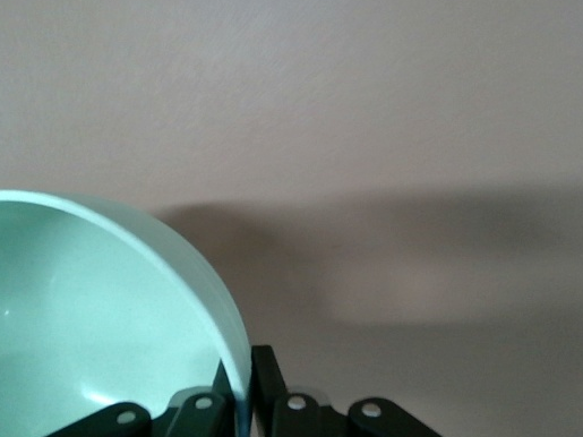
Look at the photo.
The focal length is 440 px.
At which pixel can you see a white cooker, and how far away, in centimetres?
not in this picture

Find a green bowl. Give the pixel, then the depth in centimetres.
(56, 323), 18.5 cm

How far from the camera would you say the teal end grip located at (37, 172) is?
no teal end grip visible

